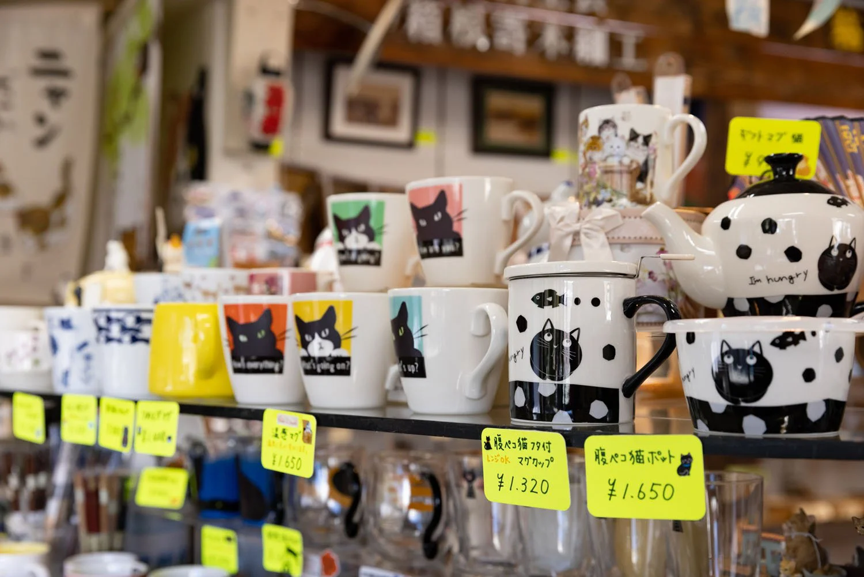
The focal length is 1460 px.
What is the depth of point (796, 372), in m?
0.884
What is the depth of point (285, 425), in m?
1.132
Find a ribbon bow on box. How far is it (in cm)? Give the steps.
Pixel: (585, 229)
Edge pixels: (549, 232), (620, 224)
Apparent size = √((620 - 549)² + (232 - 224)²) = 71 px
Real size ≈ 5.4 cm
Depth = focal length × real size / apparent size = 1460 × 5.4 / 71 = 111.0 cm
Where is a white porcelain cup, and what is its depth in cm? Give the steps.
Pixel: (468, 228)
Edge pixels: (417, 244), (542, 204)
Apparent size = √((542 - 417)² + (244 - 204)²) = 131 px
Real size ≈ 10.4 cm
Depth = focal length × real size / apparent size = 1460 × 10.4 / 131 = 115.9 cm
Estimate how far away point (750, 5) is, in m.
1.598
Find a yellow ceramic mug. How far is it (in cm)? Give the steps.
Pixel: (188, 351)
Edge pixels: (179, 303), (195, 396)
Apparent size = √((195 - 179)² + (396 - 303)²) = 94 px
Real size ≈ 8.4 cm
Depth = focal length × real size / apparent size = 1460 × 8.4 / 94 = 130.5 cm
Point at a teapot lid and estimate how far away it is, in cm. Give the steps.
Pixel: (784, 178)
Edge pixels: (738, 195), (833, 191)
Apparent size = √((833 - 738)² + (195 - 191)²) = 95 px
Real size ≈ 6.6 cm
Depth = focal length × real size / apparent size = 1460 × 6.6 / 95 = 101.4 cm
